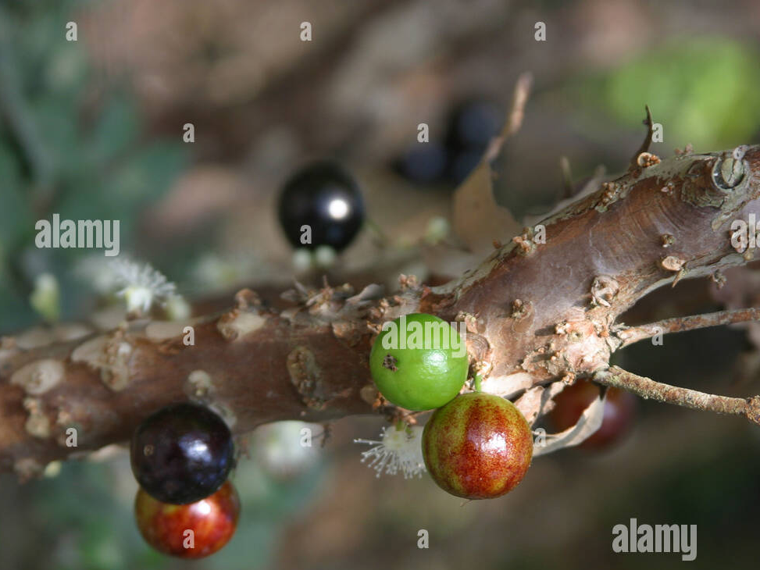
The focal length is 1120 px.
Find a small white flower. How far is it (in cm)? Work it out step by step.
Pixel: (130, 283)
Opposite edges: (80, 265), (176, 297)
Apparent span = sqrt((176 - 80)^2 + (297 - 265)^2) = 101 px
True span: about 2.4 cm
Depth = focal length * true span / apparent span = 1120 * 2.4 / 101 = 26.6 cm
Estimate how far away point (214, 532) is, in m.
0.241
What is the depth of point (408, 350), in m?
0.200
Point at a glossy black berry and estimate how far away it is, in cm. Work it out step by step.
Pixel: (181, 453)
Opposite edges: (135, 476), (230, 429)
Apparent span = sqrt((230 - 135)^2 + (476 - 429)^2) = 106 px
True span: about 2.1 cm
Depth = focal length * true span / apparent span = 1120 * 2.1 / 106 = 22.2 cm
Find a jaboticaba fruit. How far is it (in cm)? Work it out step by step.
Pixel: (478, 446)
Opposite edges: (424, 453), (532, 439)
Apparent span = sqrt((532 - 424)^2 + (453 - 439)^2) = 109 px
True span: about 1.9 cm
Depth = focal length * true span / apparent span = 1120 * 1.9 / 109 = 19.5 cm
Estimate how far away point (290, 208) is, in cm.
27.8
